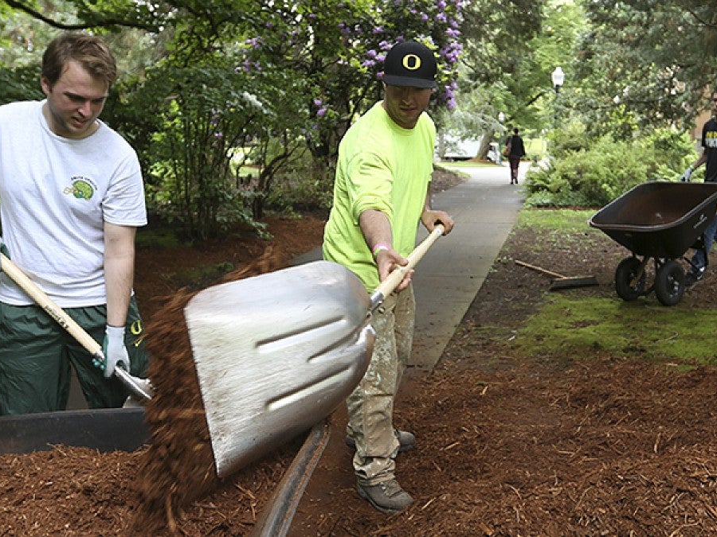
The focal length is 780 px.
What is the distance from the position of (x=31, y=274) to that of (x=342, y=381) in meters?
1.24

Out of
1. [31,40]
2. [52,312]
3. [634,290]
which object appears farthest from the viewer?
[31,40]

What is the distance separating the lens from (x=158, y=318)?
1889mm

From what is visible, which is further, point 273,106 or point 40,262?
point 273,106

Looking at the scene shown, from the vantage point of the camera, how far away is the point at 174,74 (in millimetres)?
6891

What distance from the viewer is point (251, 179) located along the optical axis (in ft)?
37.8

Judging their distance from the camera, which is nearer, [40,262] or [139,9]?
[40,262]

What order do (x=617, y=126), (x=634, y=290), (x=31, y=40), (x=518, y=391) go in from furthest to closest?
1. (x=31, y=40)
2. (x=617, y=126)
3. (x=634, y=290)
4. (x=518, y=391)

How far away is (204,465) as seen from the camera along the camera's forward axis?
1.79m

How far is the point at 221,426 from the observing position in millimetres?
1759

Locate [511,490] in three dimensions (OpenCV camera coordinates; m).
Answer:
(0.62, 0.90, 3.13)

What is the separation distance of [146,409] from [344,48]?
366 inches

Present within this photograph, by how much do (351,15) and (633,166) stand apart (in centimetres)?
778

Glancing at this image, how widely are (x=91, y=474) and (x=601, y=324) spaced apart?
471 cm

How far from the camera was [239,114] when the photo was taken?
7.78m

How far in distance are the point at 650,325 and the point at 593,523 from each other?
3.55 meters

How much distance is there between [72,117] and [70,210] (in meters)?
0.31

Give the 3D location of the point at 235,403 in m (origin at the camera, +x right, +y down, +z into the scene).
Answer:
(-0.28, 0.31, 1.77)

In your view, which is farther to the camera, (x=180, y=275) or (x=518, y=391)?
(x=180, y=275)

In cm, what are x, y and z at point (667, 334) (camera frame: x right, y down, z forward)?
(228, 49, 569)

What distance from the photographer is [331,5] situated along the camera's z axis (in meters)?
9.05

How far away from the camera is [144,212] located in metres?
2.79

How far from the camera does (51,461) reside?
7.03ft
